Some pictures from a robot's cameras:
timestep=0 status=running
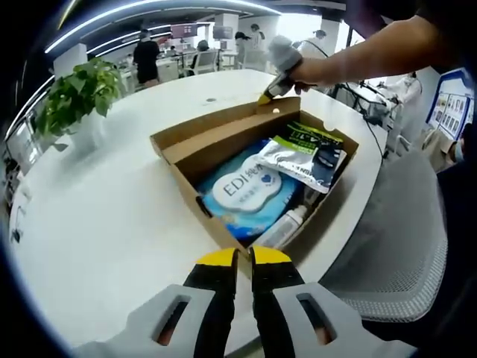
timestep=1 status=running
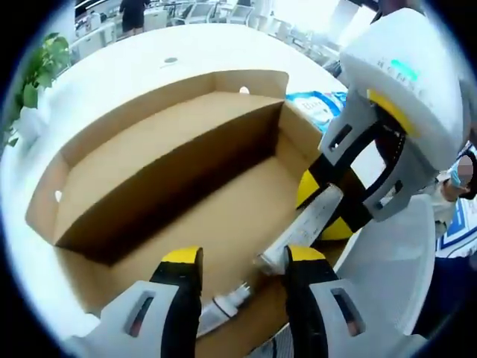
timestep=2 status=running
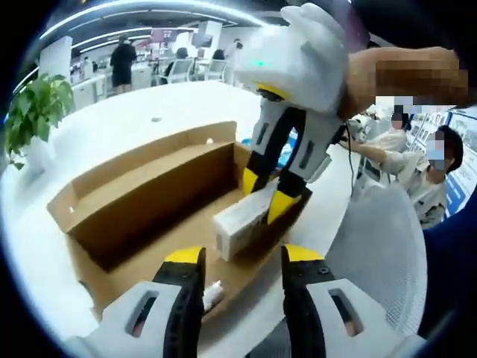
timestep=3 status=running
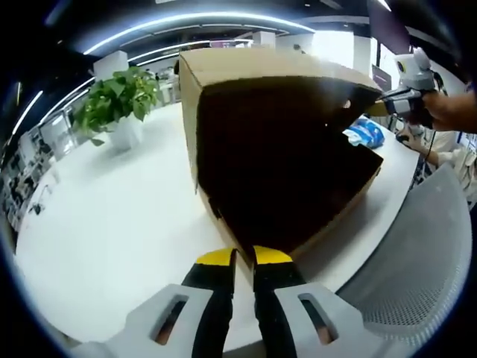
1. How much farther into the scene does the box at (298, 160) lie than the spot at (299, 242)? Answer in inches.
The box at (298, 160) sits 4.2 inches further back.
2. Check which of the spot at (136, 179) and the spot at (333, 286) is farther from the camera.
I'd go with the spot at (136, 179).
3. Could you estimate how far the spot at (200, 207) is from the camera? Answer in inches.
About 10.5 inches.
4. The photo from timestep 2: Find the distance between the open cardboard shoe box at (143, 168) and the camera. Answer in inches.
Maybe 10.7 inches.
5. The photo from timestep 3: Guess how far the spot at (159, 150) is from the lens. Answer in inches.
Approximately 17.0 inches.
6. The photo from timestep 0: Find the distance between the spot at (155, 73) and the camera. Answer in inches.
The depth is 77.5 inches.
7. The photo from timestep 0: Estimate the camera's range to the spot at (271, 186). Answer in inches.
I'd say 9.0 inches.
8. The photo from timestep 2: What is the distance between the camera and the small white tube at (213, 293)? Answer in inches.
Maybe 5.6 inches.
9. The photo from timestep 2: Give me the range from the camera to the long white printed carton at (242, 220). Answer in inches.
The depth is 5.8 inches.
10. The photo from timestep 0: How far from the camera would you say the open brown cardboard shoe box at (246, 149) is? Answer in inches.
I'd say 10.4 inches.
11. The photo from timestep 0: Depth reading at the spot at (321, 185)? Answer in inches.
Roughly 7.8 inches from the viewpoint.
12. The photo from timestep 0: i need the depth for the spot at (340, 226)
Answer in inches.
It's about 9.0 inches away.
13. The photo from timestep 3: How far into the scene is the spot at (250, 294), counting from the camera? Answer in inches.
Maybe 6.2 inches.
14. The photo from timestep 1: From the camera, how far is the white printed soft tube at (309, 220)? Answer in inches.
It's roughly 5.0 inches from the lens.
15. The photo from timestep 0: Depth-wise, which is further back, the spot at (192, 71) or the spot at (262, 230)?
The spot at (192, 71) is more distant.
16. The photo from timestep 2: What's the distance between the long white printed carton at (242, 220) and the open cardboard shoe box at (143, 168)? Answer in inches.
Straight line: 9.8 inches.
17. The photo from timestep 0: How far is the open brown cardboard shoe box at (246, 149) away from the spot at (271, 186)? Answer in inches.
roughly 3.1 inches
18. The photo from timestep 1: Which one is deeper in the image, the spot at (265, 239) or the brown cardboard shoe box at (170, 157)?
The spot at (265, 239) is the farther one.
